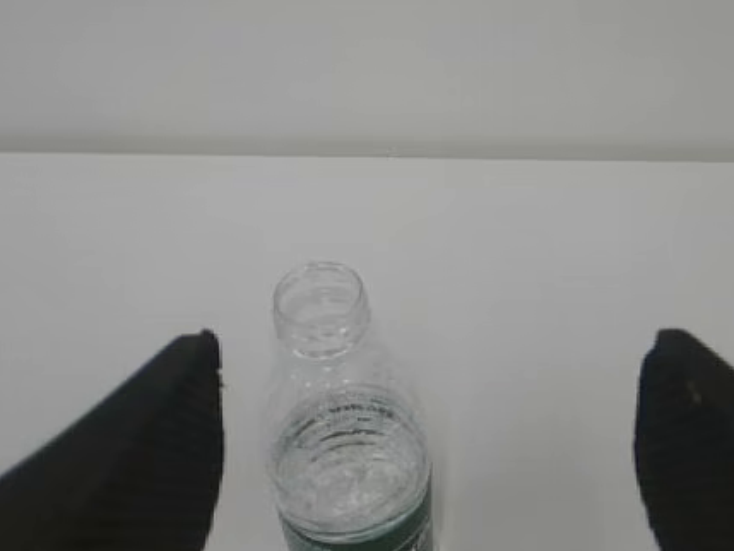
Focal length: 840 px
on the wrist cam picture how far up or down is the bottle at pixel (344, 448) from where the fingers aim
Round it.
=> 13 centimeters down
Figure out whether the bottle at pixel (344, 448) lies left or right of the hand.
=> left
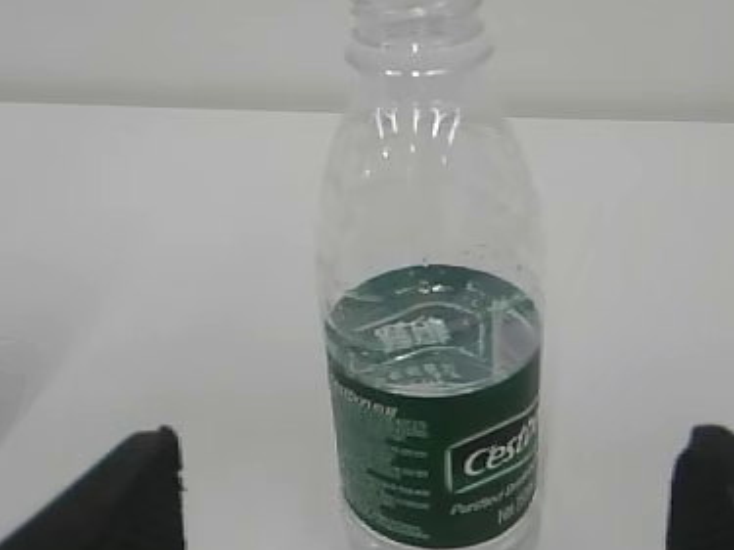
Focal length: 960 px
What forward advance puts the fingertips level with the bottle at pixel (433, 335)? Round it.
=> 12 centimeters
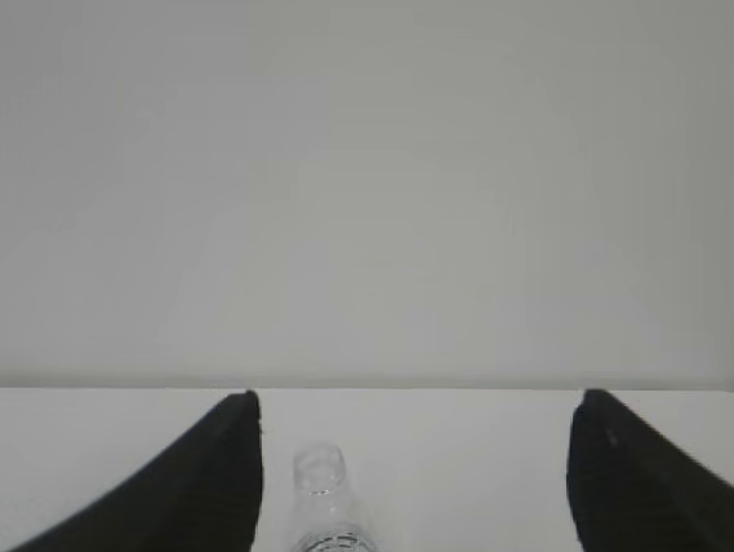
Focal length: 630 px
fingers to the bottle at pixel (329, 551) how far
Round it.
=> 30 centimeters
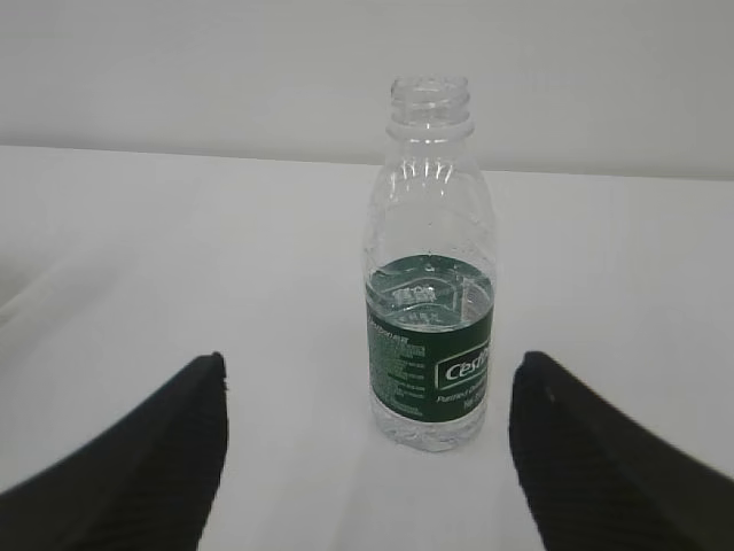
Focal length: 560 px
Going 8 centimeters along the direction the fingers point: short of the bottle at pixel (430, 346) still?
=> yep
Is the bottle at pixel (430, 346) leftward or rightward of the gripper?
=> right
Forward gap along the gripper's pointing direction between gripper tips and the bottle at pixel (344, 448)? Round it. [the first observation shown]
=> 13 centimeters
